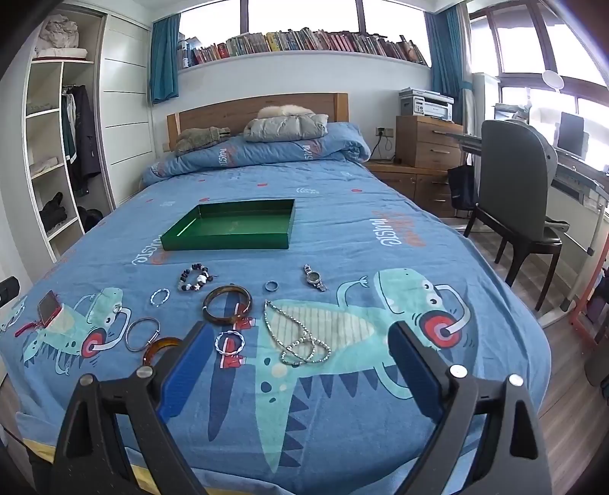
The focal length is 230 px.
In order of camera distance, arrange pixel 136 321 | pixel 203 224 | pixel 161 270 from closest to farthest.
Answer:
pixel 136 321 < pixel 161 270 < pixel 203 224

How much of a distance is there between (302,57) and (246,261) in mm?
1933

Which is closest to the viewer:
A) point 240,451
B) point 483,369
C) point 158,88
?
point 240,451

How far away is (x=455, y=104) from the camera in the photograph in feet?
4.571

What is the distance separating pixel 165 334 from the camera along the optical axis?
11.33 inches

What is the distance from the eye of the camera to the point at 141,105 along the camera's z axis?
4.488 feet

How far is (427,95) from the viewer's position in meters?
1.326

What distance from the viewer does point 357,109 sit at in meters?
1.661

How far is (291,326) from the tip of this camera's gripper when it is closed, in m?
0.183

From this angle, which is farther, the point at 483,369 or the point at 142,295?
the point at 142,295

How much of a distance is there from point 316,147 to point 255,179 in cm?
55.8

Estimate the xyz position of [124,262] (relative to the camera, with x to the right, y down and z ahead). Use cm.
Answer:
(-43.1, 1.4, 45.0)

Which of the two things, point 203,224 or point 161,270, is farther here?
point 203,224

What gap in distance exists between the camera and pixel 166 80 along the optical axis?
4.353ft

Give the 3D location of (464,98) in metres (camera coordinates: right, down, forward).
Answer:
(1.398, -1.353, 1.273)

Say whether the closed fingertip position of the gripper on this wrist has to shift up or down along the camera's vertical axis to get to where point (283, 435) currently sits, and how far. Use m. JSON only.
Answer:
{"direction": "down", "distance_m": 0.144}

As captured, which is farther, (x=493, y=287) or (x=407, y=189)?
(x=407, y=189)

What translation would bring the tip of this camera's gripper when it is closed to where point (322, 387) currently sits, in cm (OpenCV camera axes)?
(2.2, 10.6, 9.7)

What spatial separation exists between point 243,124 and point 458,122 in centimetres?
186.0

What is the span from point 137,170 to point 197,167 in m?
0.719

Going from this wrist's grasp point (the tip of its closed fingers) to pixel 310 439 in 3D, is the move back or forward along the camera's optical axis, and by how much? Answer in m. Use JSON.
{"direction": "forward", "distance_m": 0.051}

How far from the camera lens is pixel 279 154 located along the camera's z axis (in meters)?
1.361

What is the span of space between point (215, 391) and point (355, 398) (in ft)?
0.509

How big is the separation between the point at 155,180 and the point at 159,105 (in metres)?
0.925

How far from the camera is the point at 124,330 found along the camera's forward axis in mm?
290

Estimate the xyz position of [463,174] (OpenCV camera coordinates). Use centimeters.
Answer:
(119.2, -59.9, 134.1)

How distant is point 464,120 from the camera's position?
53.75 inches
